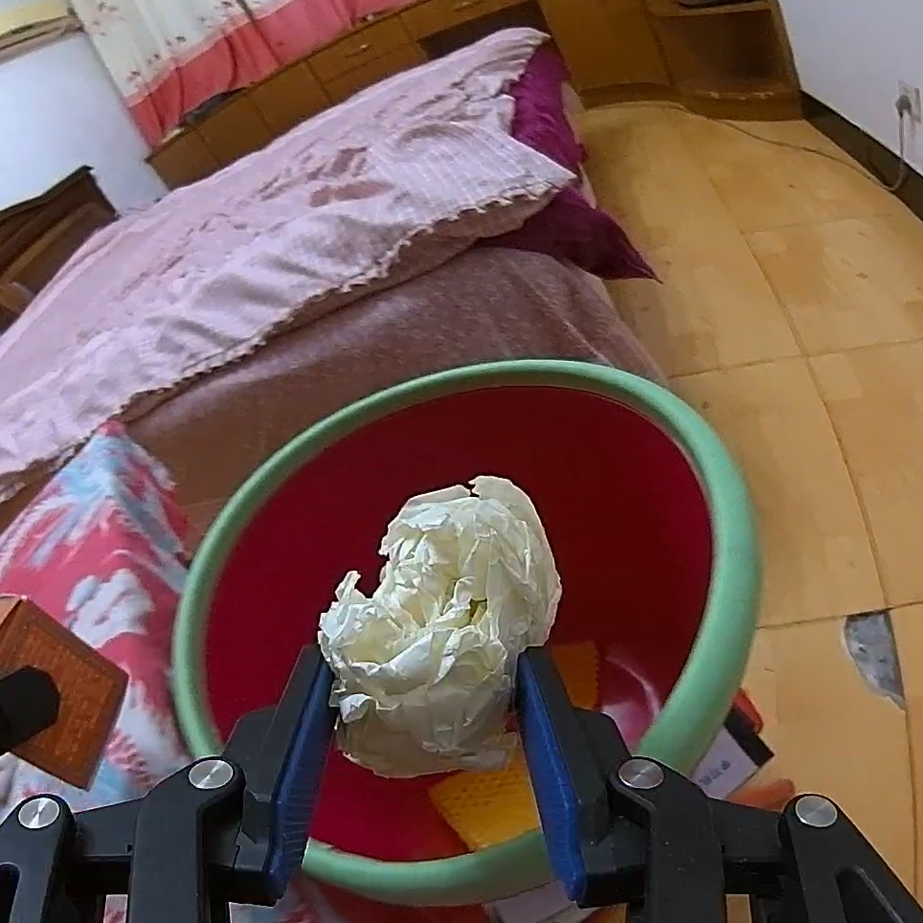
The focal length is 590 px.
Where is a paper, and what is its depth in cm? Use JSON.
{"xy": [423, 655], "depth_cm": 10.9}
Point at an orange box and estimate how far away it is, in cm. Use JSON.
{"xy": [3, 633], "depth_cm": 13.6}
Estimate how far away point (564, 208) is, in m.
0.538
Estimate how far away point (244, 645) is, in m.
0.281
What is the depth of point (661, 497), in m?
0.259
